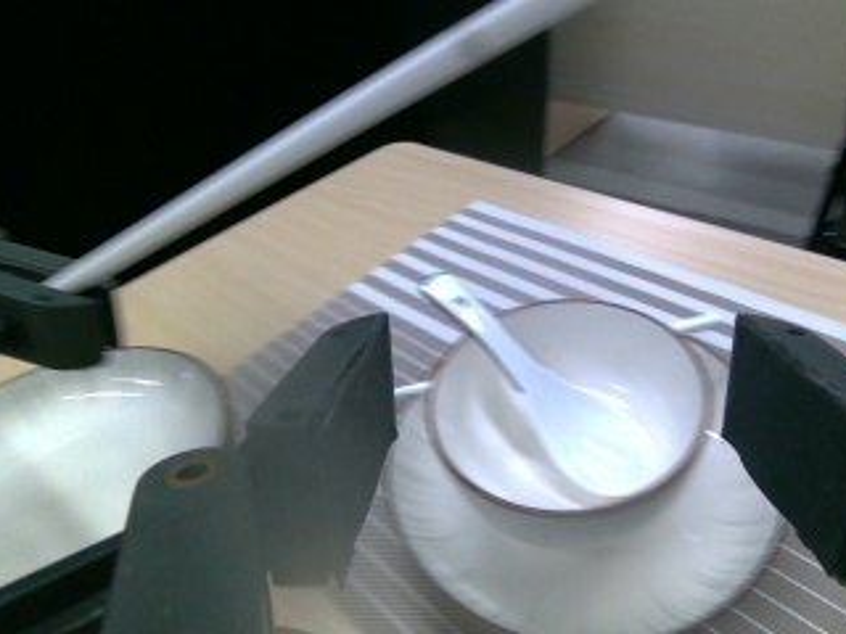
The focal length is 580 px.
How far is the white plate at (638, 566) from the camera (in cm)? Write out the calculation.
Actual size ≈ 15.5 cm
Edge pixels: (394, 507), (769, 551)
Size in the image = sqrt((769 - 394)^2 + (551 - 507)^2) = 378 px
Distance from the camera = focal length * actual size / size in the image = 580 * 15.5 / 378 = 23.8 cm
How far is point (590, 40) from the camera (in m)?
1.58
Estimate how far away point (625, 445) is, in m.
0.26
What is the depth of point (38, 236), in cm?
109.6
